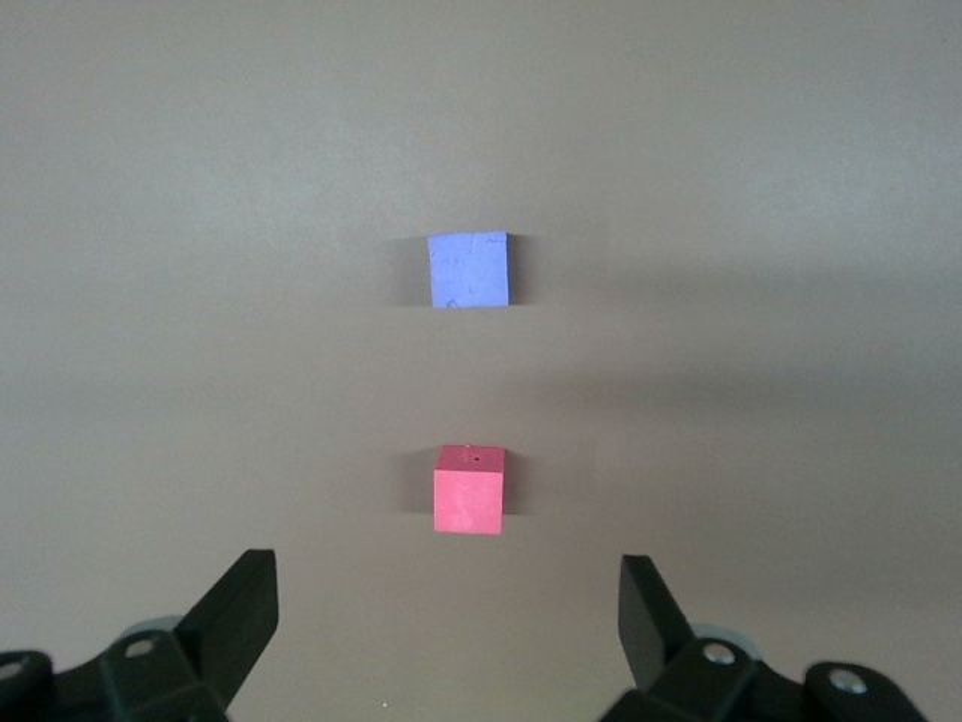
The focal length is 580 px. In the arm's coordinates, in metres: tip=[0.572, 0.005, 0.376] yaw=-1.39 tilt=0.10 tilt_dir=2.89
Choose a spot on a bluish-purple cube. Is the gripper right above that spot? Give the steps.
Bluish-purple cube: pixel (469, 262)
Going straight down, the gripper lands at: (492, 359)
Gap right in the picture ≈ -0.015 m
Gap up in the picture ≈ 0.089 m
Picture right, in the arm's axes = (cos(yaw), sin(yaw)) = (cos(-1.39), sin(-1.39)) = (0.180, -0.984)
Picture up, in the arm's axes = (-sin(yaw), cos(yaw)) = (0.984, 0.180)
Move = gap right × picture right + gap up × picture up = -0.015 × (0.180, -0.984) + 0.089 × (0.984, 0.180) = (0.085, 0.031) m
Goal = tip + move = (0.572, 0.005) + (0.085, 0.031) = (0.657, 0.036) m
Length of the move = √(0.085² + 0.031²) = 0.090 m
Lined up (within 0.02 m)? 0.090 ≥ 0.02, so no
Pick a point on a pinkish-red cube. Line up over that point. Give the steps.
Pinkish-red cube: pixel (469, 473)
Going straight down, the gripper lands at: (492, 359)
Gap right in the picture ≈ -0.020 m
Gap up in the picture ≈ -0.091 m
Picture right, in the arm's axes = (cos(yaw), sin(yaw)) = (cos(-1.39), sin(-1.39)) = (0.180, -0.984)
Picture up, in the arm's axes = (-sin(yaw), cos(yaw)) = (0.984, 0.180)
Move = gap right × picture right + gap up × picture up = -0.020 × (0.180, -0.984) + (-0.091) × (0.984, 0.180) = (-0.093, 0.003) m
Goal = tip + move = (0.572, 0.005) + (-0.093, 0.003) = (0.479, 0.008) m
Length of the move = √((-0.093)² + 0.003²) = 0.093 m
Lined up already (within 0.02 m)? 0.093 ≥ 0.02, so no
